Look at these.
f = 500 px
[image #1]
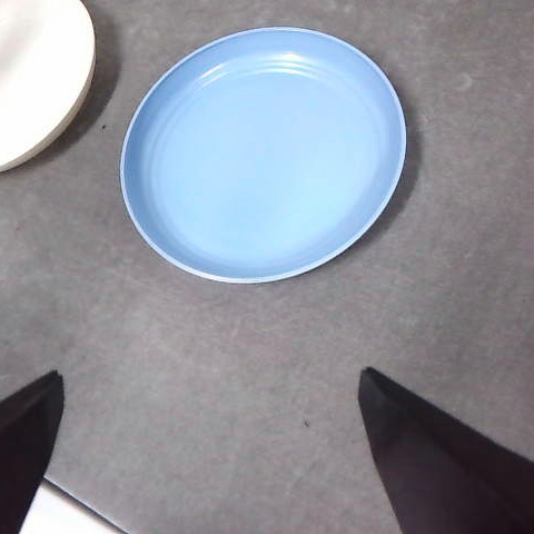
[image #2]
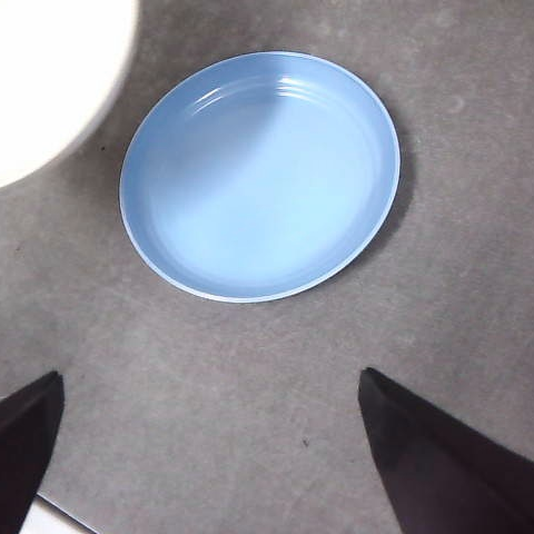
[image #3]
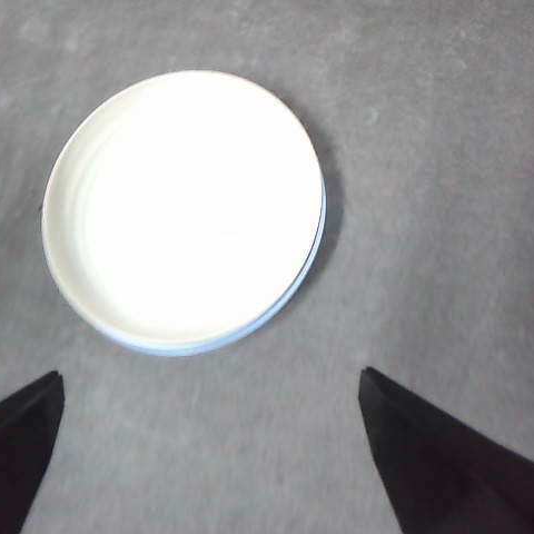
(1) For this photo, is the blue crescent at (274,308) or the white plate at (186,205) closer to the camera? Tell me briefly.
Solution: The blue crescent, I think.
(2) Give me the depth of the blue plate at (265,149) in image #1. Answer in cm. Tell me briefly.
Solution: Roughly 37.1 centimetres from the viewpoint.
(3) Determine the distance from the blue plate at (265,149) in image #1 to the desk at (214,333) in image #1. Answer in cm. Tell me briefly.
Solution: Close to 14.0 centimetres.
